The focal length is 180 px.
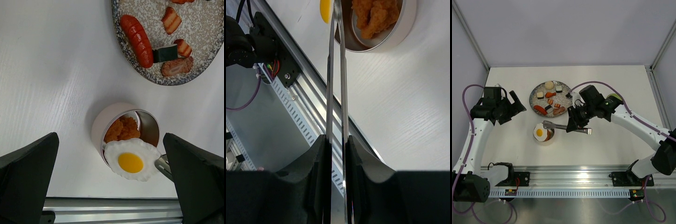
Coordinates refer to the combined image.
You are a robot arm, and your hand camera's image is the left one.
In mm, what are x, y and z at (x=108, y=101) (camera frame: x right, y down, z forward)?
(-6, -20, 340)

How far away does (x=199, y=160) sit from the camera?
89mm

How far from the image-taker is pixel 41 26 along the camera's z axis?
0.263 m

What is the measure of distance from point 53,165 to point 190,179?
0.312 ft

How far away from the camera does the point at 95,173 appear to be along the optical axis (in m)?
0.376

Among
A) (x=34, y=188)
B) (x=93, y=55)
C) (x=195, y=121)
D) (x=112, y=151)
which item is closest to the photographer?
(x=34, y=188)

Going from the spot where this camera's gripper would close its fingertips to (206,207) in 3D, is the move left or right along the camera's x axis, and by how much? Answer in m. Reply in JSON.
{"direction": "right", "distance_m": 0.044}

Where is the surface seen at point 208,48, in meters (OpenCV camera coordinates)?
(0.209, -0.136, 0.387)

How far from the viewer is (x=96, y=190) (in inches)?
15.36

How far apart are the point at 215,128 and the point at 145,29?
34.2 centimetres

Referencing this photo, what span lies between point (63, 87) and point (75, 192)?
0.217m

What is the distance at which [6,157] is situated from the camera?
9.4cm

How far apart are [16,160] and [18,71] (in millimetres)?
218

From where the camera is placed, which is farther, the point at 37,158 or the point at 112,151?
the point at 112,151

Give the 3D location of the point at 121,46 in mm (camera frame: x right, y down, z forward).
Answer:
(15, -108, 298)

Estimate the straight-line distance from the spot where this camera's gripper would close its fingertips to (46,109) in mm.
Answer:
187

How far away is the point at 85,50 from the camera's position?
0.978ft

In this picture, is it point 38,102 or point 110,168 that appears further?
point 110,168

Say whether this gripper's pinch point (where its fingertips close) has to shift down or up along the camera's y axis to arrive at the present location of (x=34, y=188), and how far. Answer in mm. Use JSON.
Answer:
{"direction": "down", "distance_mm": 24}

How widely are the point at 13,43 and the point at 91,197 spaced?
0.325 meters

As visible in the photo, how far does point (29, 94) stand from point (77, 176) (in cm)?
18.3

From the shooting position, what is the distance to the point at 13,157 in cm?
9.2

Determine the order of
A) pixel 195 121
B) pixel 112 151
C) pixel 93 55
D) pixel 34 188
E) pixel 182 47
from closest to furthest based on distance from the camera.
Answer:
1. pixel 34 188
2. pixel 112 151
3. pixel 93 55
4. pixel 182 47
5. pixel 195 121

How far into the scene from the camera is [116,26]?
286 millimetres

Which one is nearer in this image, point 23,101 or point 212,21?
point 23,101

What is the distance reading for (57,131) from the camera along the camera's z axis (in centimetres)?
31.8

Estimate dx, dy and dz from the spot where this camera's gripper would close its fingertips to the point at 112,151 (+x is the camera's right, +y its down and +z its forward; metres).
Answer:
(0.000, 0.038, 0.123)
